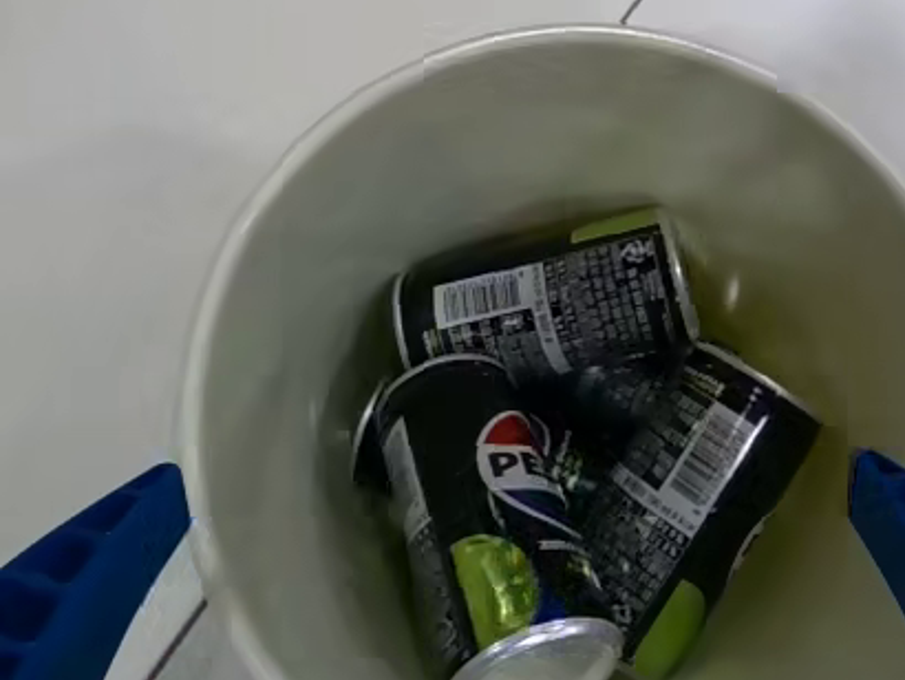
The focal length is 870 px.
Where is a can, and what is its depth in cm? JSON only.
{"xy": [515, 614], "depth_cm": 22.6}
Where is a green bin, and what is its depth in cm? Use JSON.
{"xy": [268, 255], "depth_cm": 23.7}
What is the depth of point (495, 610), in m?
0.228
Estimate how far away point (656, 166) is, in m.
0.301
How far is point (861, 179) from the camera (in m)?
0.247
